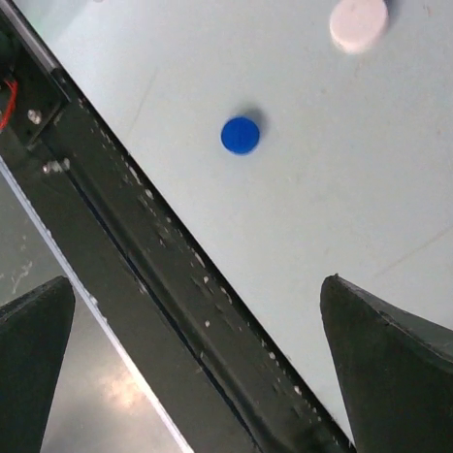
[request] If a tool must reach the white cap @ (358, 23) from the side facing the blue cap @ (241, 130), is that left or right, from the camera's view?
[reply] Left.
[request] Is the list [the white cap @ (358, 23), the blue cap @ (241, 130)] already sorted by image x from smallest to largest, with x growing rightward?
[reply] No.
